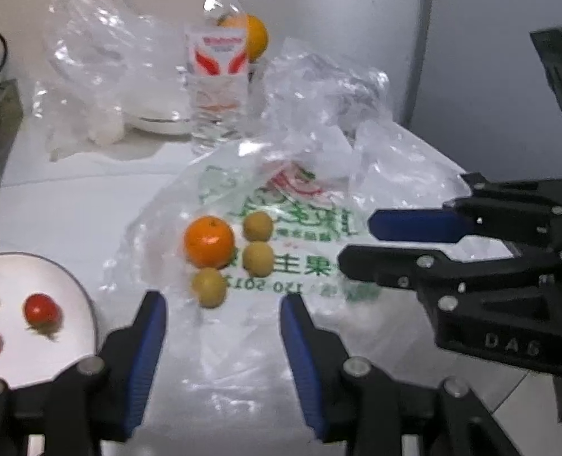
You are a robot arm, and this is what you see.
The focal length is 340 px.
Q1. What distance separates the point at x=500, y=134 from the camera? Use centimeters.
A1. 51.9 centimeters

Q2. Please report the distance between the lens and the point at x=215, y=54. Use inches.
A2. 11.7 inches

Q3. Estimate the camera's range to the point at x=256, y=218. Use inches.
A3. 11.3 inches

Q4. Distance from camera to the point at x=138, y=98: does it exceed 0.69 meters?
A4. nope

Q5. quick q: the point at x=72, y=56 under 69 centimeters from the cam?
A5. yep

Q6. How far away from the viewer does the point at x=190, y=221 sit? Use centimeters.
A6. 28.4 centimeters

